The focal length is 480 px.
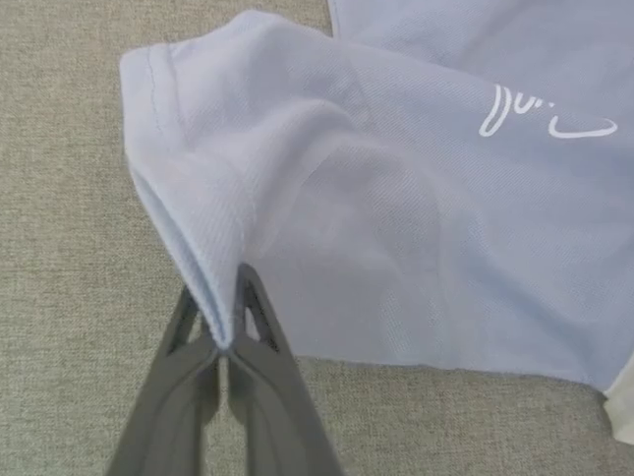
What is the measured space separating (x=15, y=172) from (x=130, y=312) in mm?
72

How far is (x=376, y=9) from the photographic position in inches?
9.19

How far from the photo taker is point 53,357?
15.7 centimetres

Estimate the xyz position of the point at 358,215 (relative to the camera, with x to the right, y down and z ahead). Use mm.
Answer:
(13, -7, 167)

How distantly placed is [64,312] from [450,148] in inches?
6.25

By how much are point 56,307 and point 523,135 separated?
190mm

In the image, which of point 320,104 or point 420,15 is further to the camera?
point 420,15

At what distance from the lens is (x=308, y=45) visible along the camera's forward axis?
17.6cm

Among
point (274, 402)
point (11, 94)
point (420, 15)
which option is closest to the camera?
point (274, 402)

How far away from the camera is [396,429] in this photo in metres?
0.182

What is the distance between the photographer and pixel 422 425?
185mm

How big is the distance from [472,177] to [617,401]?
0.315 feet

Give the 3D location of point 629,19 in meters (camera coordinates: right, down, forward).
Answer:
(0.158, -0.111, 0.260)

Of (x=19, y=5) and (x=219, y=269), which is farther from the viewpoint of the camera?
(x=19, y=5)

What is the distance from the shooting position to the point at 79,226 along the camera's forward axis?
0.557 feet

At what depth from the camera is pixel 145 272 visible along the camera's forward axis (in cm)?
17.1

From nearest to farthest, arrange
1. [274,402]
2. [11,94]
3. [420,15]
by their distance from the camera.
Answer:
[274,402] → [11,94] → [420,15]

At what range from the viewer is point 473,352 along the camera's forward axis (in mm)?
191

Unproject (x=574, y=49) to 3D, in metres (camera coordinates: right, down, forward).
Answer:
(0.122, -0.090, 0.244)

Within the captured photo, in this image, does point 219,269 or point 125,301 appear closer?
point 219,269

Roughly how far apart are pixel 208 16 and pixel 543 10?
0.164 m

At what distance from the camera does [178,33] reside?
210mm

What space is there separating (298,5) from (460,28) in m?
0.076
